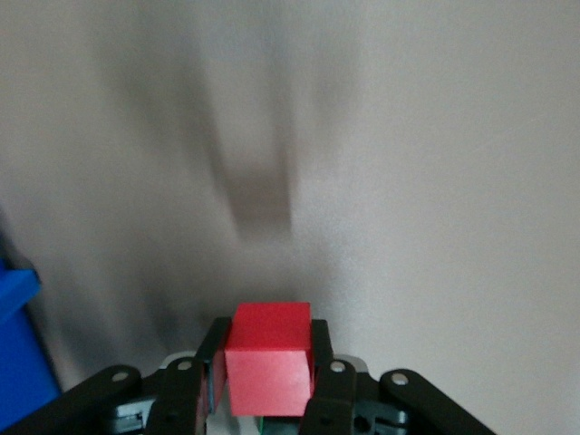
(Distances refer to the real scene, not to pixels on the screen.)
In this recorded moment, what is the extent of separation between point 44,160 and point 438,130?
232 mm

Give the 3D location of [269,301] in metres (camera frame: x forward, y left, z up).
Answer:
(0.253, 0.017, -0.058)

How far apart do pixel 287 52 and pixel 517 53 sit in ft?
0.404

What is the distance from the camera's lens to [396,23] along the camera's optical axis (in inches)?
7.13

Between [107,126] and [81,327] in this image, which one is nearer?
[107,126]

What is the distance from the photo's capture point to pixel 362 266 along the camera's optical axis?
24.4 centimetres

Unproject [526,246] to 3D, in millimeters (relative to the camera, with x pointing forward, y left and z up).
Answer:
(230, -155, -16)

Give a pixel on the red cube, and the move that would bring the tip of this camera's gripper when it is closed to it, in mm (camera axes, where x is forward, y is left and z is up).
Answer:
(267,359), offset (-29, -1, 9)

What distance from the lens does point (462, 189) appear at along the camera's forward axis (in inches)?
8.50

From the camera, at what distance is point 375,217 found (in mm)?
227

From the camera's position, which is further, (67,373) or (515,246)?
(67,373)

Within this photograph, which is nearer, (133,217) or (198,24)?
(198,24)

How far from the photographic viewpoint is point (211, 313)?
0.253 m

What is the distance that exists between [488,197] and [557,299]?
0.327 ft

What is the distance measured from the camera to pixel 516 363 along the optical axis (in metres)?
0.269

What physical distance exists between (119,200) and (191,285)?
0.074m

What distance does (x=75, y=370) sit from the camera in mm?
271

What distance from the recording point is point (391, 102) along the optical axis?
0.197m
